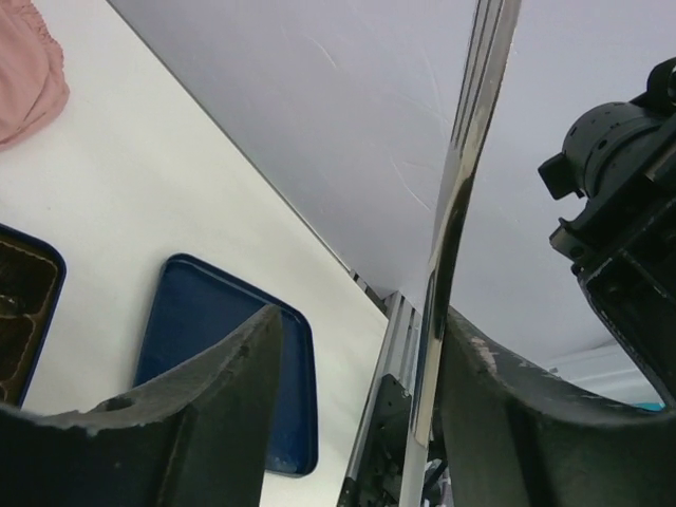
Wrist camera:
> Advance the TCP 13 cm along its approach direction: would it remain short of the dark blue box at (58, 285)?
No.
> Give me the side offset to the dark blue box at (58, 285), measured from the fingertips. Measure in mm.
187 to the left
